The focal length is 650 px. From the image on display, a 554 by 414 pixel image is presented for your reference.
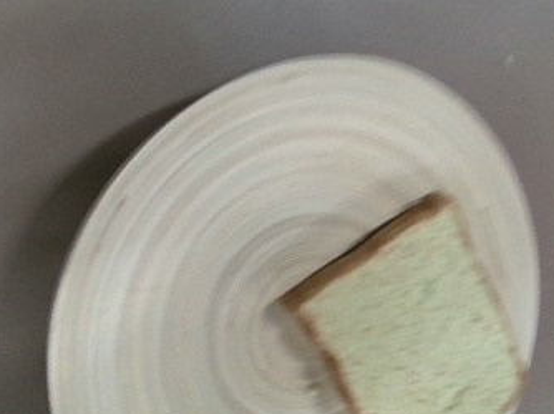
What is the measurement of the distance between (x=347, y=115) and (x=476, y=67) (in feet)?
0.429

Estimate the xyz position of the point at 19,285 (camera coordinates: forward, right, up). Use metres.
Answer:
(0.314, -0.127, -0.039)

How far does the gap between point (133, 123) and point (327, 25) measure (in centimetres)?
13.0

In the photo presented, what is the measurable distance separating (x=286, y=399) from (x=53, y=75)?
0.728ft

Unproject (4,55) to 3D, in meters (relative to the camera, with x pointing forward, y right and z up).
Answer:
(0.297, -0.127, 0.071)

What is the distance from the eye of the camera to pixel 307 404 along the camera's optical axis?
384 mm

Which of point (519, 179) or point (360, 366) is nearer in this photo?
point (360, 366)

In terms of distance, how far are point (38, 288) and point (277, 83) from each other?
0.519 feet

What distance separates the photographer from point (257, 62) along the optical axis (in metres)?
0.362

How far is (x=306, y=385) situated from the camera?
384mm

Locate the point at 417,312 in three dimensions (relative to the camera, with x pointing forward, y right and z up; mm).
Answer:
(381, 83, -62)

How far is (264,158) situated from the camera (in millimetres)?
335

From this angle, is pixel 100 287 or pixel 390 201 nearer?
pixel 100 287

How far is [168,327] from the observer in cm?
33.0

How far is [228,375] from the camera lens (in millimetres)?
359

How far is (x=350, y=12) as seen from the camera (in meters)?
0.384

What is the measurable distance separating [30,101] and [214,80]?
9.7 centimetres

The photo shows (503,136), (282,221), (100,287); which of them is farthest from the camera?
(503,136)

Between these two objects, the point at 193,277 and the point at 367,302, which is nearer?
the point at 193,277

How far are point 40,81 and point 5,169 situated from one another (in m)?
0.045

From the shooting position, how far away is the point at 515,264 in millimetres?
415

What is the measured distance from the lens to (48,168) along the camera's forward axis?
0.314 metres

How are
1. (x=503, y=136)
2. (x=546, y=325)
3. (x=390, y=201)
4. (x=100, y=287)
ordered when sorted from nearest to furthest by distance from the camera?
(x=100, y=287), (x=390, y=201), (x=503, y=136), (x=546, y=325)
